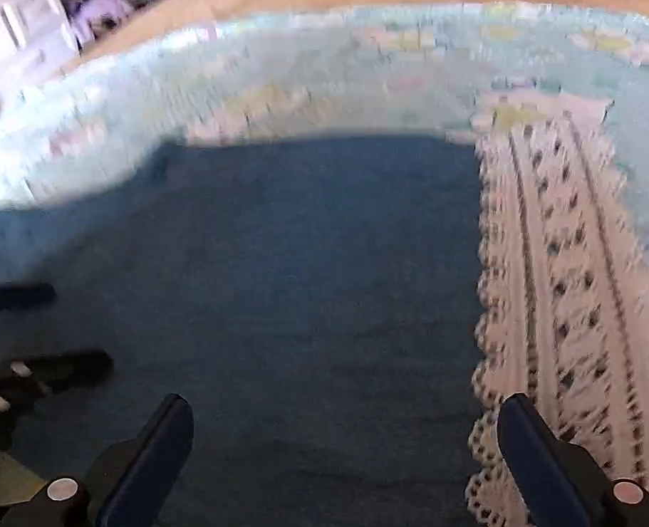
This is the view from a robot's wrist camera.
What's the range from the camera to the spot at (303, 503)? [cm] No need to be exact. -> The camera is 12 cm from the spot at (303, 503).
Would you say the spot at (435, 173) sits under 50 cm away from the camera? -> yes
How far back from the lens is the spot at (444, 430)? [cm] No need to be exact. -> Somewhere near 12 cm.
